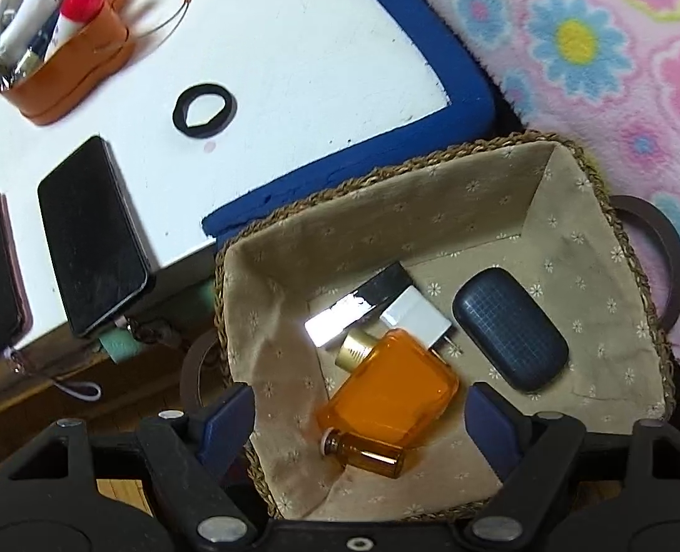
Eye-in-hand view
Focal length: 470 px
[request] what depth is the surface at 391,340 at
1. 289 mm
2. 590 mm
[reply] 1. 289 mm
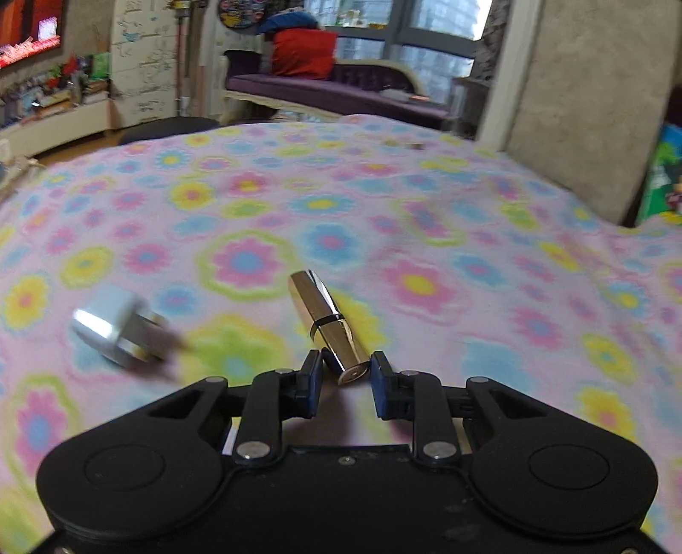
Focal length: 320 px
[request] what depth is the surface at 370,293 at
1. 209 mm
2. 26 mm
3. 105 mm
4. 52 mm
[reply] 1. 209 mm
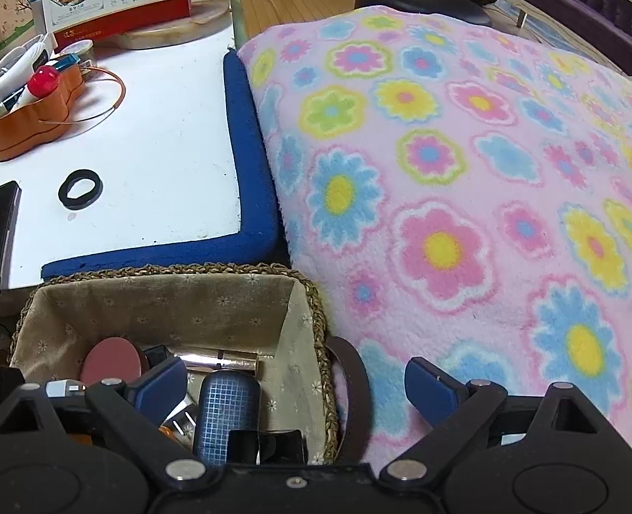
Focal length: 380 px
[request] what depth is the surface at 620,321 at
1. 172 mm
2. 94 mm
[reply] 1. 172 mm
